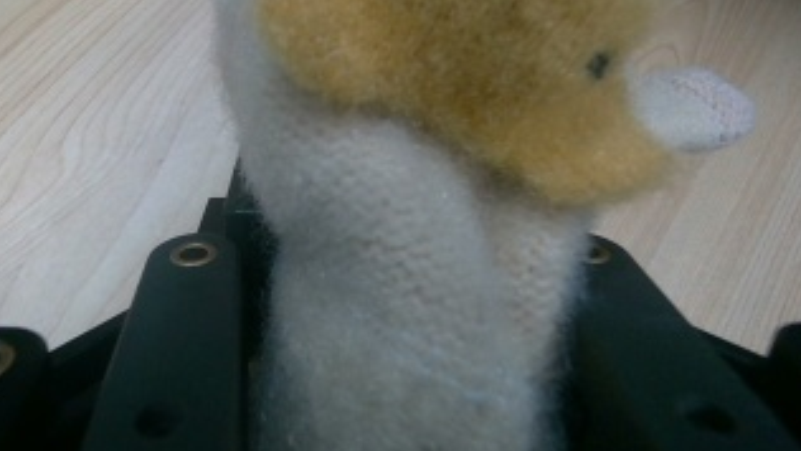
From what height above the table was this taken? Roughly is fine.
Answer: 196 millimetres
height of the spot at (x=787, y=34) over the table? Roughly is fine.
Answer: 0 millimetres
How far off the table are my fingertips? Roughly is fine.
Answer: 93 millimetres
